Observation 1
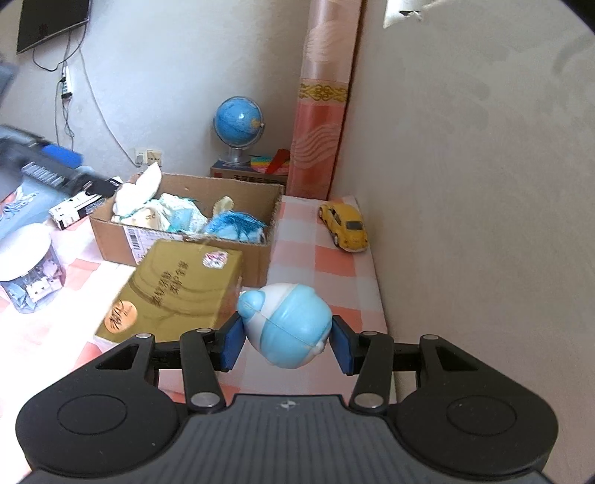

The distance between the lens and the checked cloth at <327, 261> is 367 mm.
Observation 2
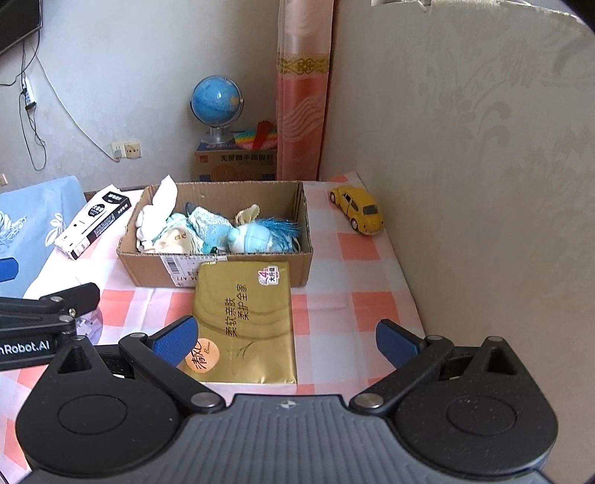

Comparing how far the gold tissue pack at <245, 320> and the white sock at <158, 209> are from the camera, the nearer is the gold tissue pack.
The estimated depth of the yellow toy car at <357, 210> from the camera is 409 mm.
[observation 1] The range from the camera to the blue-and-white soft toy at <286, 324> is 117 mm.
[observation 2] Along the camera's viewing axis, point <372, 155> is 470 mm out.
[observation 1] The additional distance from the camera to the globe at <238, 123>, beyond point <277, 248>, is 600 mm.
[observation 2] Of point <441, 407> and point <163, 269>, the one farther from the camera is point <163, 269>.
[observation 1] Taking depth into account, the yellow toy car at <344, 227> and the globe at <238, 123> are 803 mm apart.
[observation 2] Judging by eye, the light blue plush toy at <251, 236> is 328 mm from the camera.
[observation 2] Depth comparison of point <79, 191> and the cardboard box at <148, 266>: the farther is point <79, 191>.
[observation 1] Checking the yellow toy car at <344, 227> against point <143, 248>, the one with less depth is point <143, 248>.
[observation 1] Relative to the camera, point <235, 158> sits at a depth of 1124 mm.
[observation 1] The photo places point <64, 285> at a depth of 268 mm.
